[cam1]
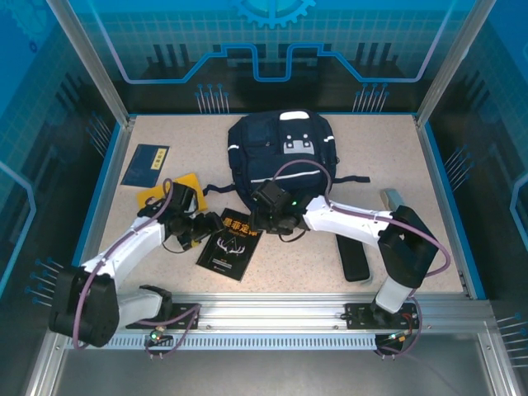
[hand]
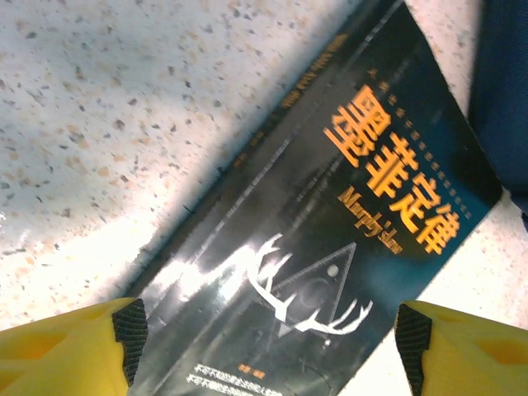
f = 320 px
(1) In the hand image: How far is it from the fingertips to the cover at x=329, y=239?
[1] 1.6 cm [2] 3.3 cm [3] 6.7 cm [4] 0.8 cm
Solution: 3
